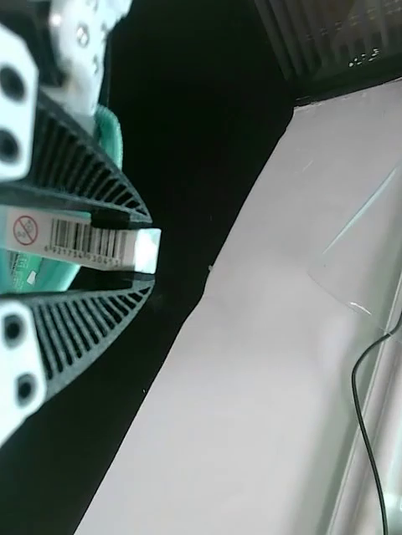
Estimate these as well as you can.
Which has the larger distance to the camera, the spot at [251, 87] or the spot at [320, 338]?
The spot at [251, 87]
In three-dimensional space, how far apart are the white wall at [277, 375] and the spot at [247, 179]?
34.5 cm
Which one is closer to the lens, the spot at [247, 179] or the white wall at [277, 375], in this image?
The white wall at [277, 375]
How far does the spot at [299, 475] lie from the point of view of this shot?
31.2 cm
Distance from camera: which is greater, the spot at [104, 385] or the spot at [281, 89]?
The spot at [281, 89]
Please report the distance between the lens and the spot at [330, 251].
44.6 cm
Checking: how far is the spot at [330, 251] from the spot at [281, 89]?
39.5 cm
